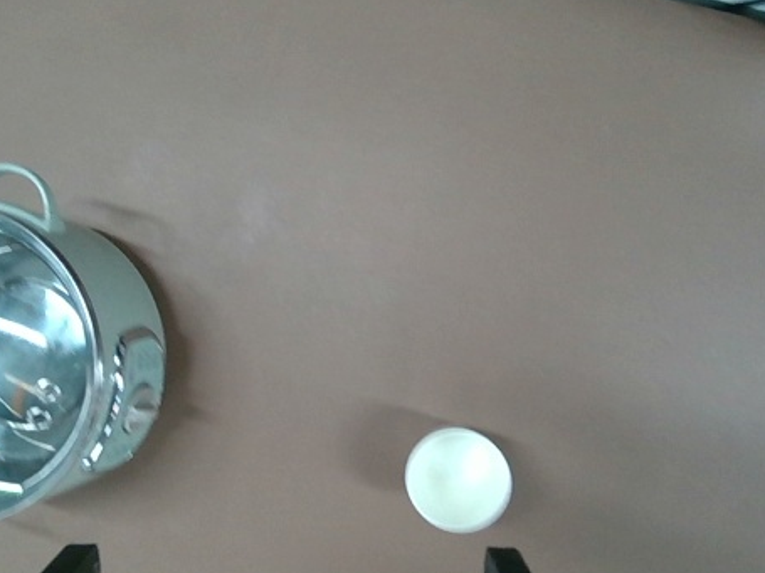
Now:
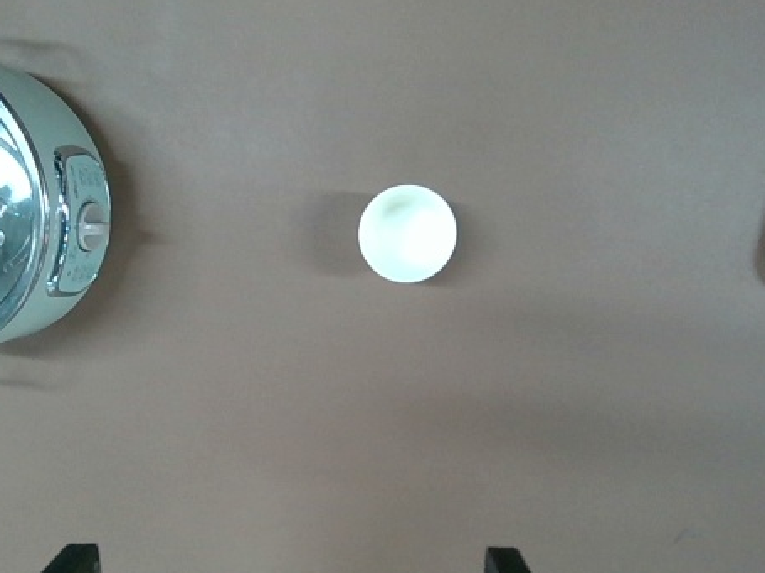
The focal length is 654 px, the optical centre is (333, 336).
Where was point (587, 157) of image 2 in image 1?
[656, 418]
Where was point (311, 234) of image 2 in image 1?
[358, 442]
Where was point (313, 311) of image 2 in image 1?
[345, 520]
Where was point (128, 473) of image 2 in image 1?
out of view
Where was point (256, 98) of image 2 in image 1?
[327, 299]
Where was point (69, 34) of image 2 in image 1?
[159, 207]
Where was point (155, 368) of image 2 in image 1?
[173, 544]
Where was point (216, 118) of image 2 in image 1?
[283, 310]
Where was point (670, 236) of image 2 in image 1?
[736, 515]
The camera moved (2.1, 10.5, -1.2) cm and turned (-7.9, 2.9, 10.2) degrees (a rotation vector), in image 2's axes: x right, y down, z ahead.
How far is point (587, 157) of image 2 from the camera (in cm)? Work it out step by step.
In image 1: (656, 418)
Lens distortion: small
Corrected for the turn = (656, 418) rotated by (7.9, -2.9, -10.2) degrees = (617, 273)
Shift in y = 273 - 157 = 116 px
Pixels from centre = 273 - 336 = -63 px
Depth = (focal length * move down - pixels from centre * move ahead) / shift = (654 * 10.5 - (-63) * (-1.2)) / 116 = (6867 - 75.6) / 116 = 6791.4 / 116 = 58.5 cm
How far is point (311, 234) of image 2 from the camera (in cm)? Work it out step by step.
In image 1: (358, 442)
Lens distortion: small
Corrected for the turn = (358, 442) rotated by (7.9, -2.9, -10.2) degrees = (335, 348)
Shift in y = 348 - 234 = 114 px
Pixels from centre = 348 - 336 = 12 px
Depth = (focal length * move down - pixels from centre * move ahead) / shift = (654 * 10.5 - 12 * (-1.2)) / 114 = (6867 - (-14.4)) / 114 = 6881.4 / 114 = 60.4 cm
